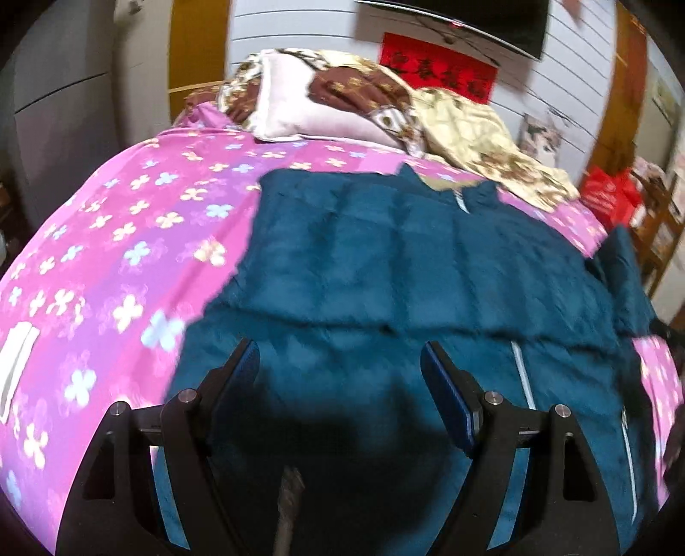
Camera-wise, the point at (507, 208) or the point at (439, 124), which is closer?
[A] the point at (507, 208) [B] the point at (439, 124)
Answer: A
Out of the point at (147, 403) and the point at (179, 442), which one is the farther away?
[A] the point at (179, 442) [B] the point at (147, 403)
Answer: B
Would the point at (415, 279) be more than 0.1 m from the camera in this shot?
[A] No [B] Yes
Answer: B
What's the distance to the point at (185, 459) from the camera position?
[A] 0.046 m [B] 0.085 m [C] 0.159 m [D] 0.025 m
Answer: A
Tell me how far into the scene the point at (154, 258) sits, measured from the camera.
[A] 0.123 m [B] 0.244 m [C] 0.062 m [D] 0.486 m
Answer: B
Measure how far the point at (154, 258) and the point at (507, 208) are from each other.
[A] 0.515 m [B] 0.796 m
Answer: A
